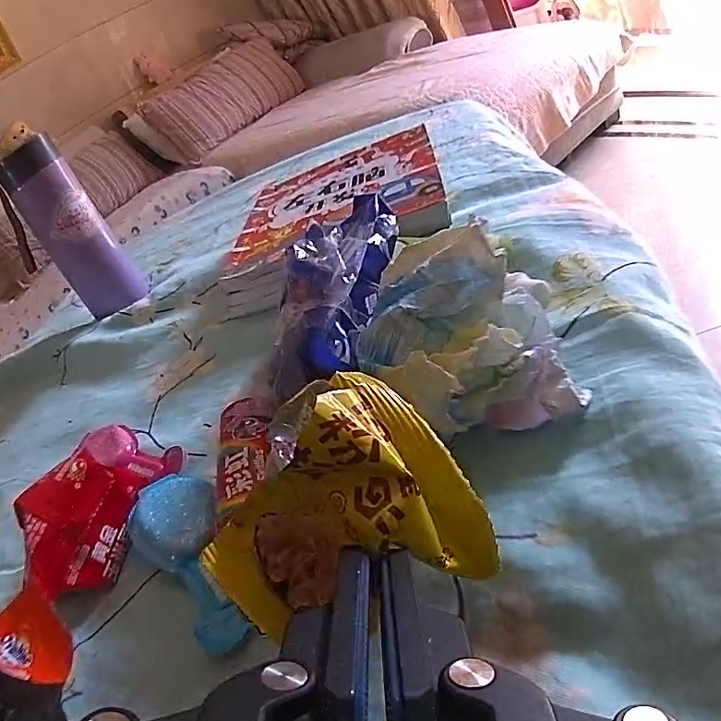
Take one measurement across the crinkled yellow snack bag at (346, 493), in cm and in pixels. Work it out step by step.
True size ≈ 6.1 cm
Edge pixels: (220, 530), (455, 462)
Size in the image = √((455 - 220)² + (530 - 462)²) = 245 px
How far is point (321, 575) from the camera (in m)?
0.128
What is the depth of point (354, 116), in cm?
132.9
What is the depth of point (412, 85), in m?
1.342
